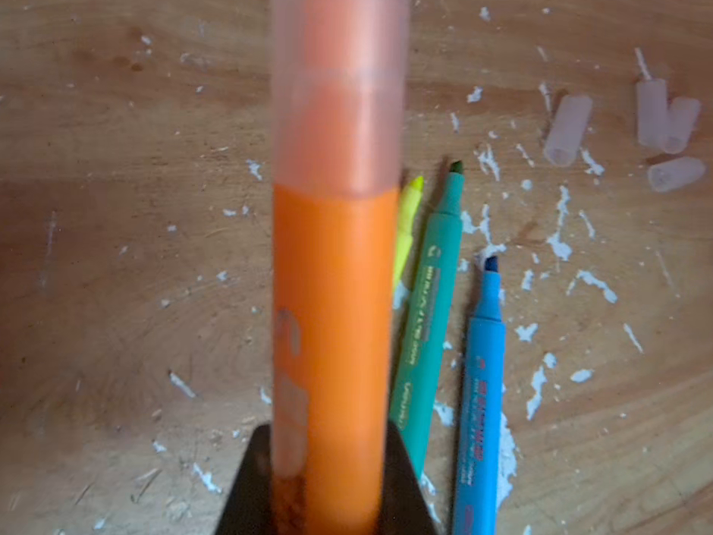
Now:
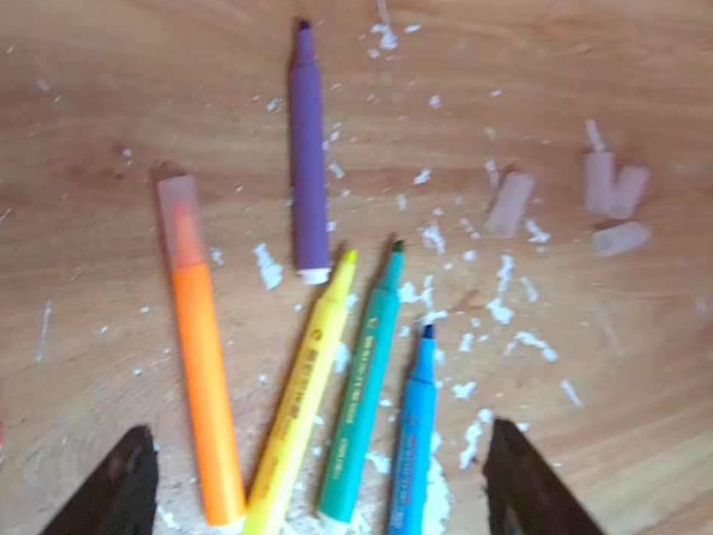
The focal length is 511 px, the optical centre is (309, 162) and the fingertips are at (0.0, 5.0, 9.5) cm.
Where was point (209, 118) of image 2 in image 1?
[241, 7]
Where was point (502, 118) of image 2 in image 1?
[552, 37]
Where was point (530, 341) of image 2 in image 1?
[590, 280]
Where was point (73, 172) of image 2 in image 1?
[81, 58]
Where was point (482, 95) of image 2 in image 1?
[532, 11]
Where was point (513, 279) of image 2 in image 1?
[570, 213]
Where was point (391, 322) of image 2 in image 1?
[454, 252]
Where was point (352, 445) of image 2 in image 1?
[417, 390]
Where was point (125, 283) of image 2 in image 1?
[147, 195]
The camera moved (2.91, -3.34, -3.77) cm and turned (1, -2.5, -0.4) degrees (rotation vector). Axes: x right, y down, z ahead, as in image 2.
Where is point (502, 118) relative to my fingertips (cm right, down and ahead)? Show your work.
Same point in image 1: (552, 37)
Lens distortion: small
Corrected for the turn = (552, 37) rotated by (-1, 2.5, 0.4) degrees = (580, 46)
Parallax in x = 580 − 502 = 78 px
Pixels from centre = 580 − 309 = 271 px
Depth = (focal length × move right − pixels from centre × move ahead) ÷ parallax = (511 × 2.91 − 271 × (-3.77)) ÷ 78 = (1487.01 − (-1021.67)) ÷ 78 = 2508.68 ÷ 78 = 32.2 cm
Right of the camera ≈ 12.1 cm
Down from the camera ≈ -2.6 cm
From the fingertips = (right, down, depth) − fingertips = (12.1, -2.6, 32.2) − (0.0, 5.0, 9.5) = (12.1, -7.6, 22.7) cm
If I closed now, would that point be between the fingertips? no
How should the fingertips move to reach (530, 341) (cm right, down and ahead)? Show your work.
Same point in image 1: (590, 280)
Lens distortion: small
Corrected for the turn = (590, 280) rotated by (-1, 2.5, 0.4) degrees = (620, 295)
Parallax in x = 620 − 530 = 90 px
Pixels from centre = 620 − 309 = 311 px
Depth = (focal length × move right − pixels from centre × move ahead) ÷ parallax = (511 × 2.91 − 311 × (-3.77)) ÷ 90 = (1487.01 − (-1172.47)) ÷ 90 = 2659.48 ÷ 90 = 29.5 cm
Right of the camera ≈ 12.8 cm
Down from the camera ≈ 9.7 cm
From the fingertips = (right, down, depth) − fingertips = (12.8, 9.7, 29.5) − (0.0, 5.0, 9.5) = (12.8, 4.7, 20.0) cm
If I closed now, would that point be between the fingertips? no
